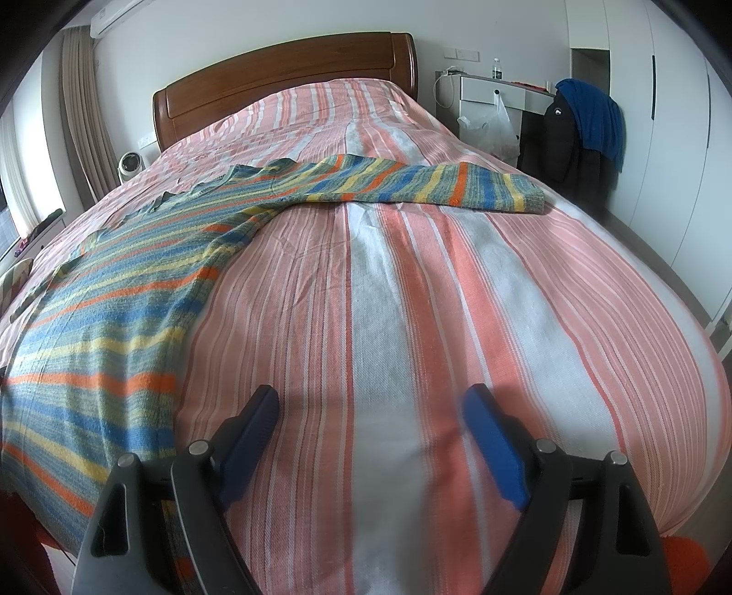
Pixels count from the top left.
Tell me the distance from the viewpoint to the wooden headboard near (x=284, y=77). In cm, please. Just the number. 125.5
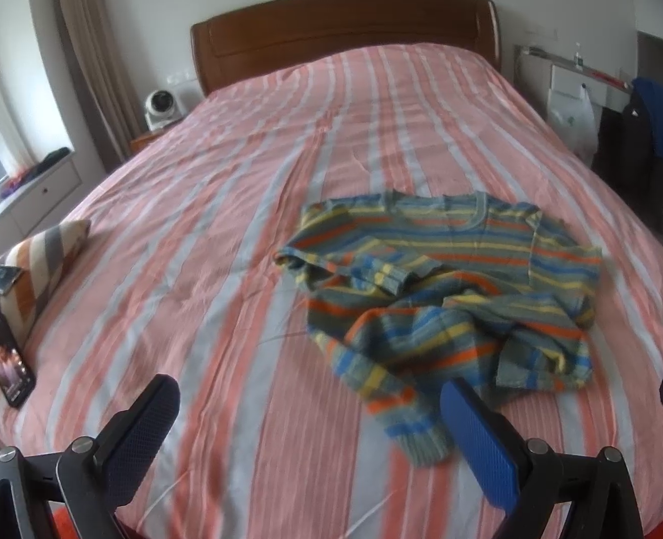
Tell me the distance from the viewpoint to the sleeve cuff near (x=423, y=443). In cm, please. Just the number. 20.4
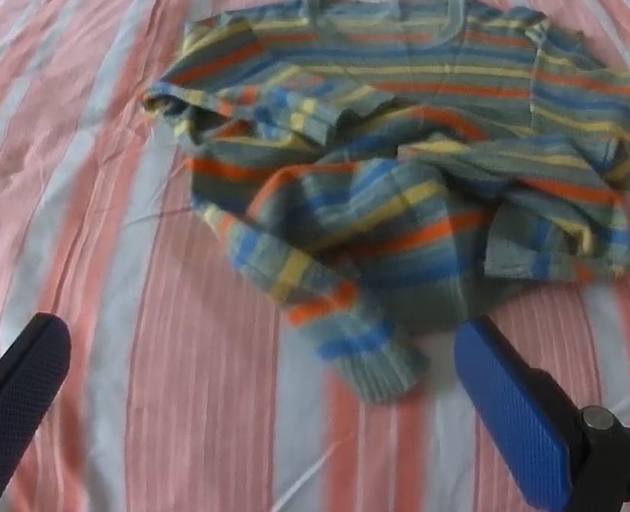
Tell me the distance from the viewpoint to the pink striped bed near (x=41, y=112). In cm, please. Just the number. 35.3
